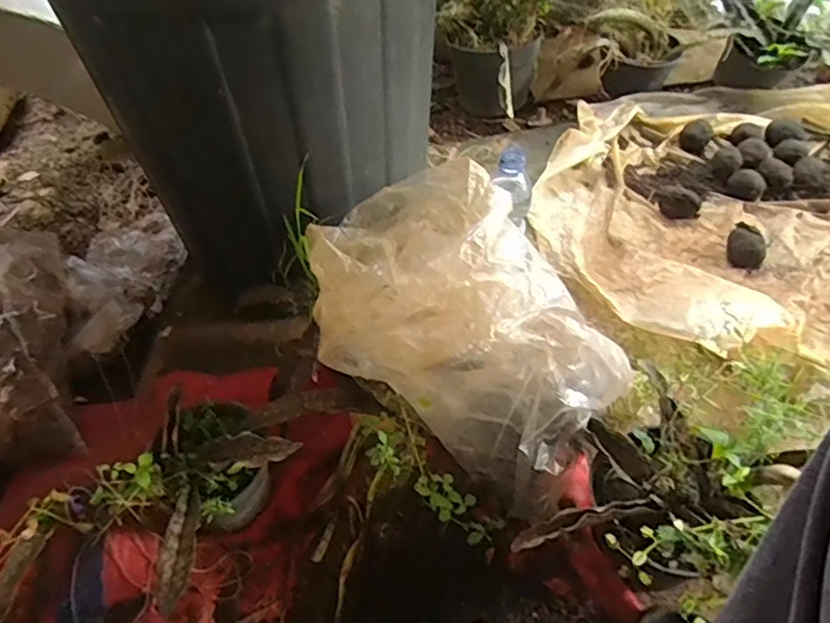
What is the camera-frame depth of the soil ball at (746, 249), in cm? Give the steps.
Edge pixels: (744, 223), (744, 270)
Real size across the line of sight: about 6.9 cm
Apparent size = 270 - 223 = 47 px
Focal length: about 590 px
Depth = focal length * real size / apparent size = 590 * 6.9 / 47 = 86.6 cm
